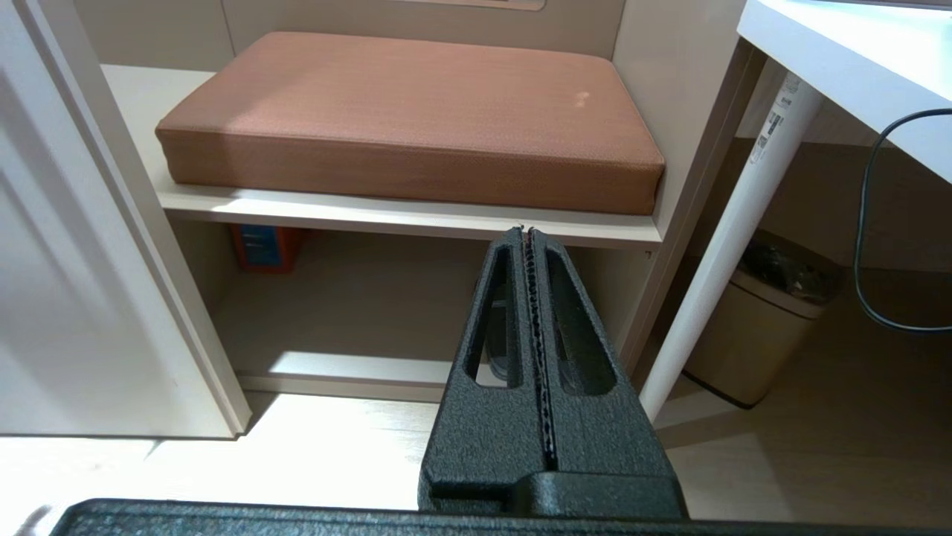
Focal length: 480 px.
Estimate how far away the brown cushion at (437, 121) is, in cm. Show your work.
Physical size ≈ 66.0 cm
Edge pixels: (179, 103), (651, 136)
Size in the image = √((651 − 179)² + (136 − 103)²) = 473 px
Distance = focal length × physical size ÷ size in the image = 480 × 66.0 ÷ 473 = 67.0 cm
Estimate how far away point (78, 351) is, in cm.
68.0
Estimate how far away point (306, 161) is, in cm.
64.8
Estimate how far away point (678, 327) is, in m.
0.653
